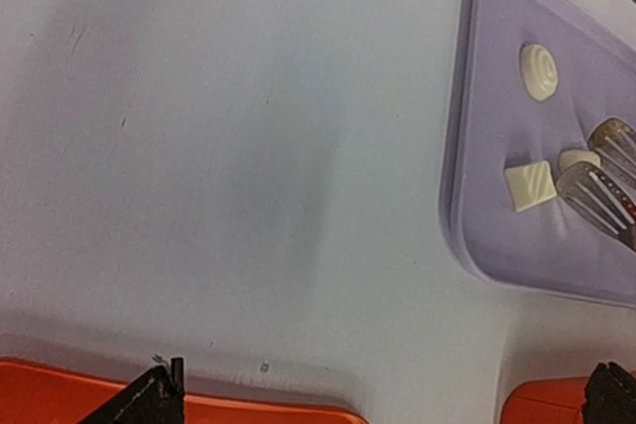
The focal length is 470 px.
Tell me: right or left, which direction moves the gripper away from the lilac tray at (495, 110)? left
Determine whether a 12 centimeters forward translation of the gripper moves the fingertips beyond the point level with the lilac tray at (495, 110). Yes or no? No
If only the square block at (528, 184) can move, must it move right to line up with the gripper? Yes or no? No
Would a 28 centimeters forward shift leave the gripper's fingertips beyond the square block at (528, 184)? Yes or no? Yes
